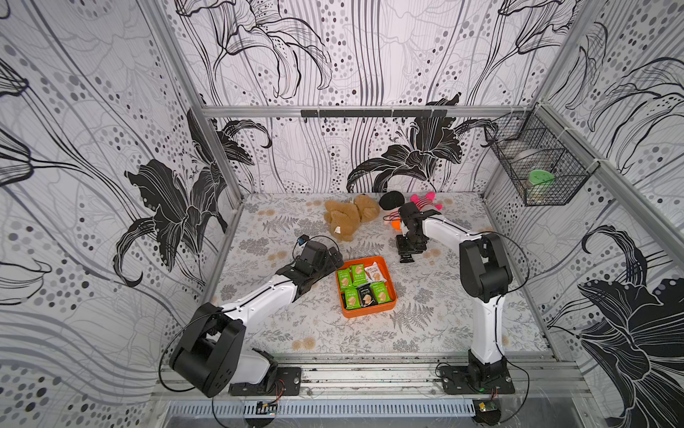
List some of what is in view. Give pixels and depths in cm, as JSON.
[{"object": "brown teddy bear plush", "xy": [345, 219], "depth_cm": 101.3}, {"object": "green lidded cup", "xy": [538, 191], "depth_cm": 83.3}, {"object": "white slotted cable duct", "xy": [214, 409], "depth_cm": 71.8}, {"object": "aluminium front rail", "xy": [364, 374], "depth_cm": 76.4}]
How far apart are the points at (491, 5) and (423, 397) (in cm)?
111.6
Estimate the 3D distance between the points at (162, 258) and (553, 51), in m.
1.363
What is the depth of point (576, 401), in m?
0.718
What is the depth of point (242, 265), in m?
1.005
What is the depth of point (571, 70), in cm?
80.5
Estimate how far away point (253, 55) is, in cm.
81.4
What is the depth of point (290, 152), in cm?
109.5
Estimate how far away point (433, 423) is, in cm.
69.0
